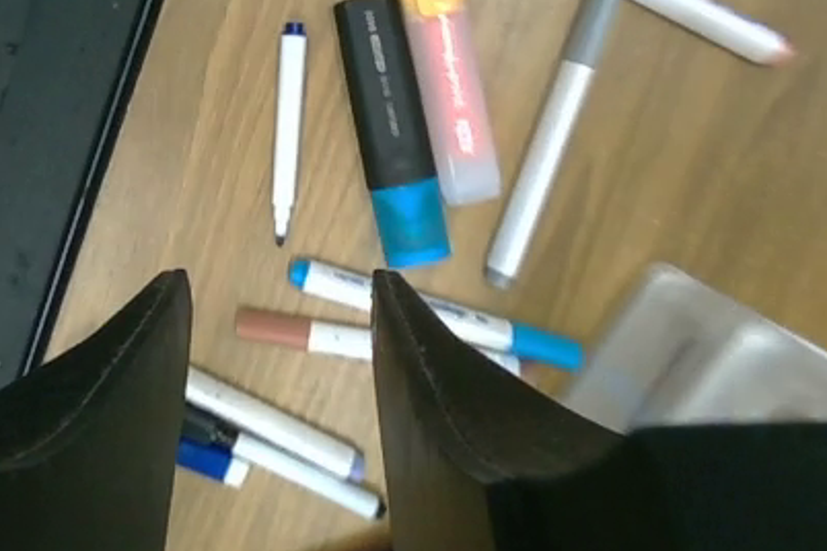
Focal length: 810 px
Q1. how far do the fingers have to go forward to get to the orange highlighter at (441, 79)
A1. 14.4 cm

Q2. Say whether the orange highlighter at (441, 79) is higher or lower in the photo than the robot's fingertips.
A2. higher

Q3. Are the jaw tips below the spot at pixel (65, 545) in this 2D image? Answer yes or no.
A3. no

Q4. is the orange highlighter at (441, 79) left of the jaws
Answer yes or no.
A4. no

